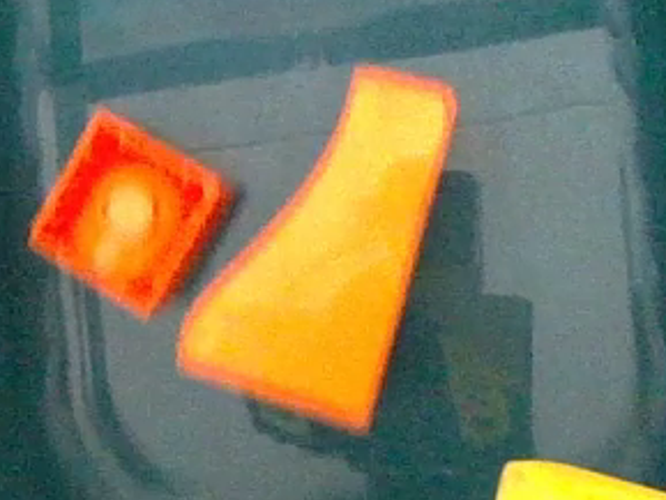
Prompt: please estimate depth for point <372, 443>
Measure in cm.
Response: I'd estimate 20.4 centimeters.

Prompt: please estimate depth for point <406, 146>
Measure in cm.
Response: I'd estimate 17.5 centimeters.

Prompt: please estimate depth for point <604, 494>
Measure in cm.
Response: I'd estimate 8.8 centimeters.

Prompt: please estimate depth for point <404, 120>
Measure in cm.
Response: I'd estimate 17.5 centimeters.

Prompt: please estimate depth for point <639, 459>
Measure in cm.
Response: I'd estimate 20.0 centimeters.

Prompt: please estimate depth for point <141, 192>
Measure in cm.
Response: I'd estimate 19.3 centimeters.

